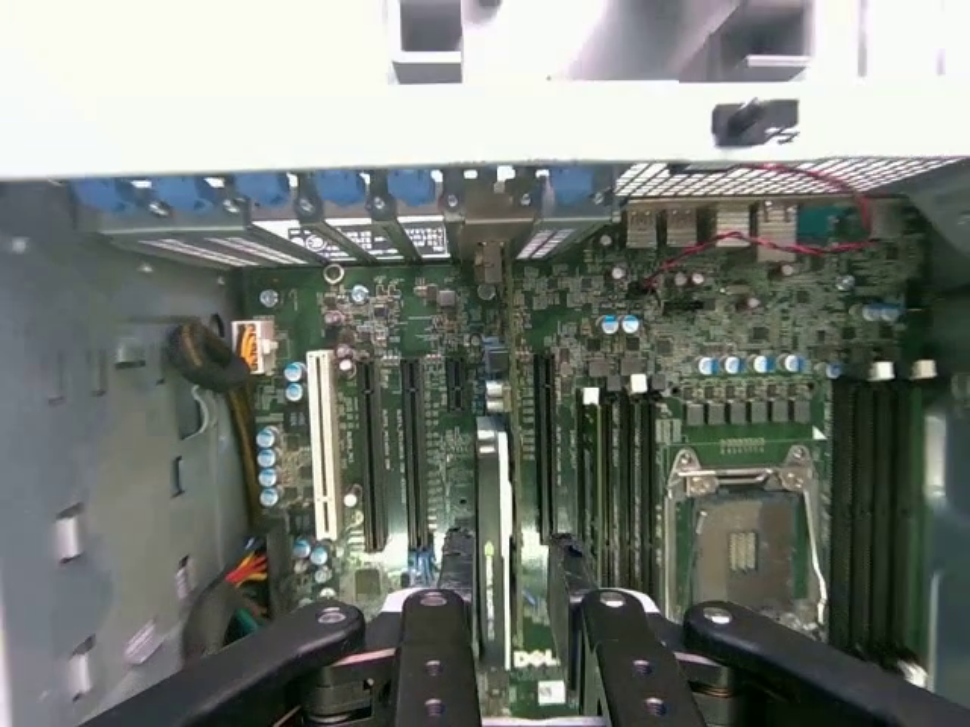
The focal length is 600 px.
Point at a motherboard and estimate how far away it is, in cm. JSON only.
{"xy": [622, 397], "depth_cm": 28.0}
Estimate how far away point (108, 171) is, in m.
0.124
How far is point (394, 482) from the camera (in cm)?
28.2
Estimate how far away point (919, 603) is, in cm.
29.2
